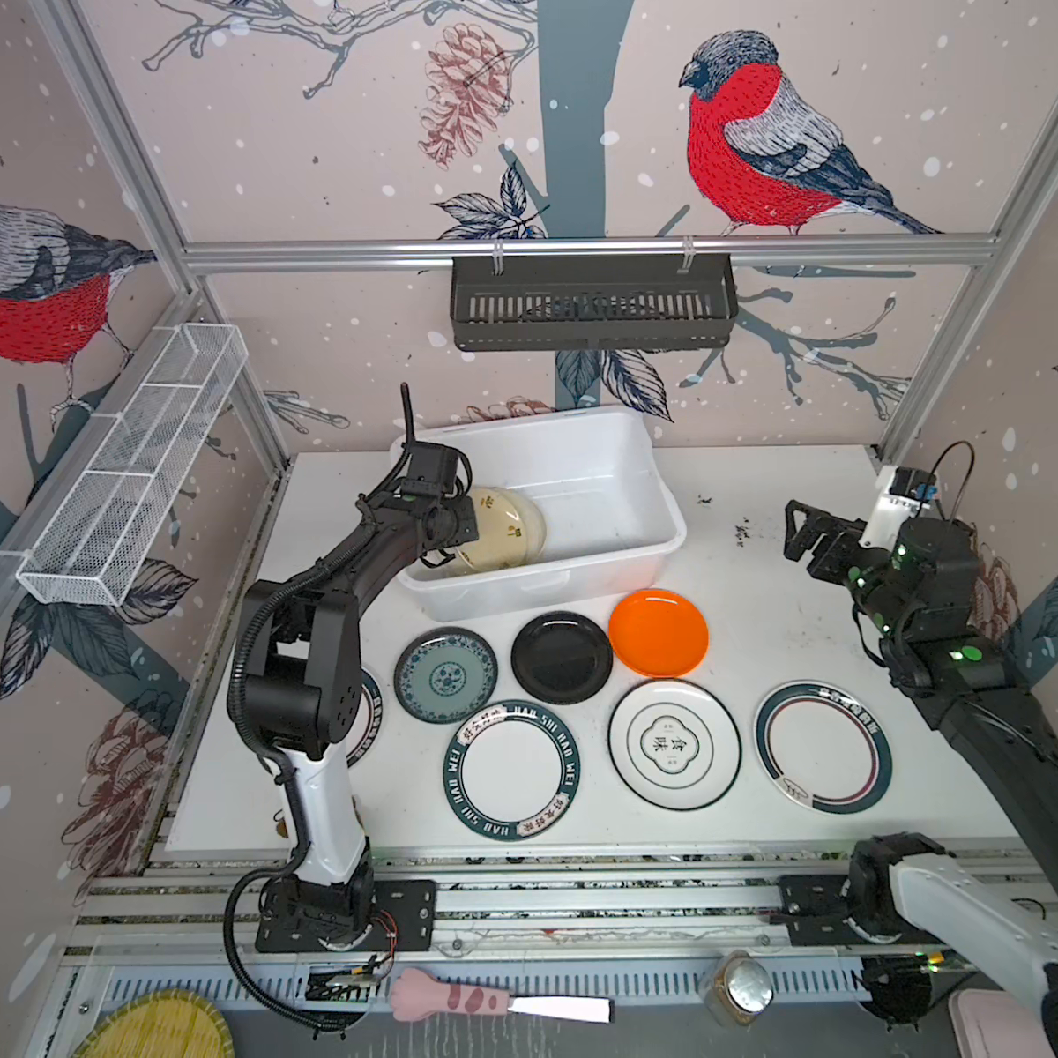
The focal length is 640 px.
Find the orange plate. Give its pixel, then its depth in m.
(656, 631), 0.978 m
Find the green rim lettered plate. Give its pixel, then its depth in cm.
(512, 759), 86.0 cm
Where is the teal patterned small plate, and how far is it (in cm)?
(464, 690), 92.8 cm
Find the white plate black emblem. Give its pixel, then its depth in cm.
(674, 744), 87.5 cm
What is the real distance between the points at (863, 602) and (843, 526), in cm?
8.0
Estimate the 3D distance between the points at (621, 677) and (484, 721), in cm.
20.8
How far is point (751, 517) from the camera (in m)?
1.15
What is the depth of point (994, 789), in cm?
50.1
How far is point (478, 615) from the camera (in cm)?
100.7
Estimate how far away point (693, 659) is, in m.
0.95
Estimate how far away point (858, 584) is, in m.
0.66
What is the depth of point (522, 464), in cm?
115.6
